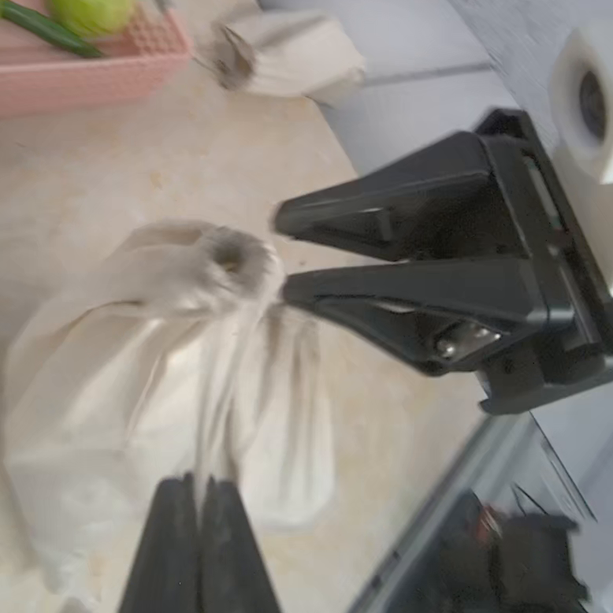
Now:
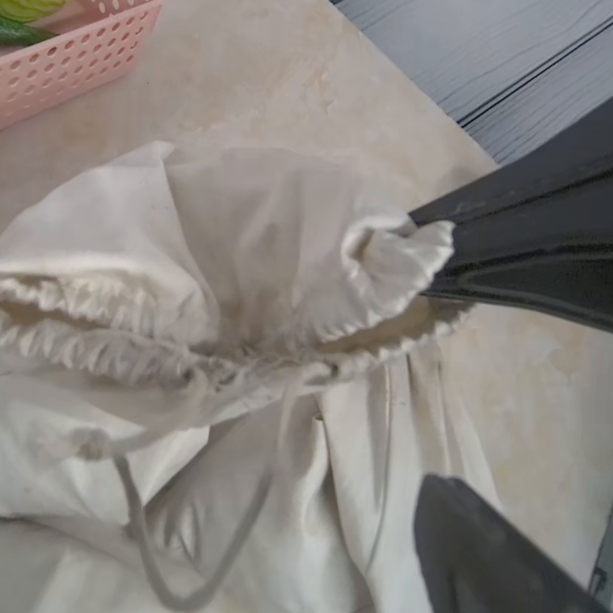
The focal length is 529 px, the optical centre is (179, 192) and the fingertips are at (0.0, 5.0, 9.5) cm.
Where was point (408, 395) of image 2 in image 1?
[291, 366]
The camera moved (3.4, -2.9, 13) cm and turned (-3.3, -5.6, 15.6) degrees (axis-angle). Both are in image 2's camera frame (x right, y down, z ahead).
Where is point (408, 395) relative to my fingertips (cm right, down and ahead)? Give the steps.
In image 1: (291, 366)
Lens distortion: small
With the camera's turn undone = (291, 366) rotated by (3.3, 5.6, -15.6) degrees = (383, 294)
Shift in y = 294 - 395 = -101 px
Pixels from centre = 294 - 192 = 102 px
Depth = (focal length × move down - pixels from centre × move ahead) / shift = (529 × (-2.9) - 102 × 13) / (-101) = (-1534.1 - 1326) / (-101) = -2860.1 / (-101) = 28.3 cm
Right of the camera ≈ 12.2 cm
Down from the camera ≈ 10.1 cm
From the fingertips = (right, down, depth) - fingertips = (12.2, 10.1, 28.3) - (0.0, 5.0, 9.5) = (12.2, 5.1, 18.8) cm
Would the fingertips close on that exact spot? no
